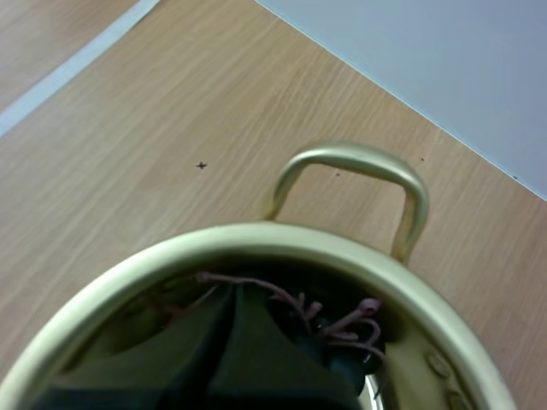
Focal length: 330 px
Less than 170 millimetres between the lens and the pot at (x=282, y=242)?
Yep
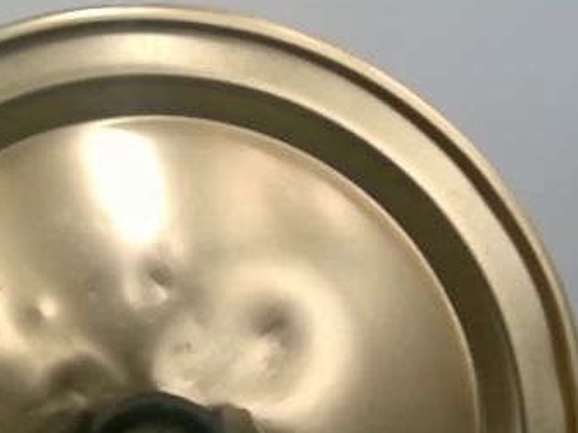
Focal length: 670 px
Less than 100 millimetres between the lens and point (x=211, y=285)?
Nope
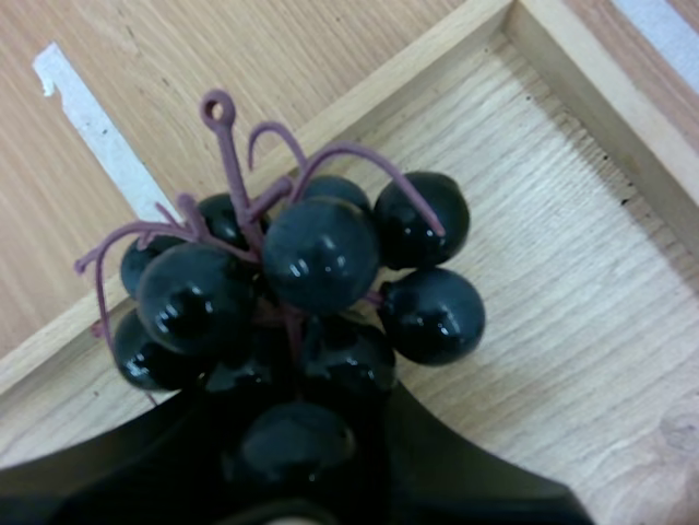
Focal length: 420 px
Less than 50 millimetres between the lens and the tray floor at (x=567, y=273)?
Nope
